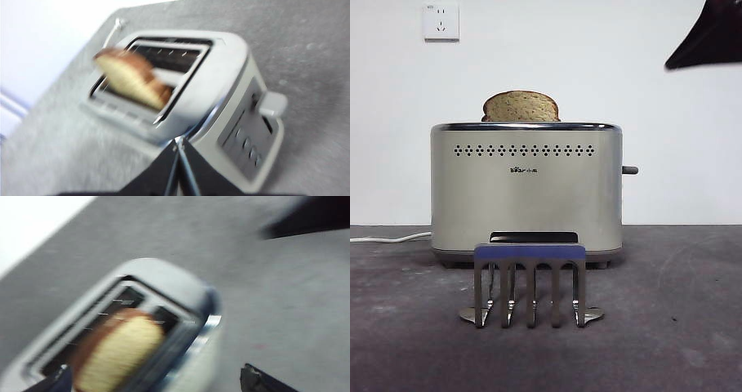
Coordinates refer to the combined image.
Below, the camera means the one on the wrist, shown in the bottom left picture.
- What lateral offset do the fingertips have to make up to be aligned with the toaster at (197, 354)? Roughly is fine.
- 4 centimeters right.
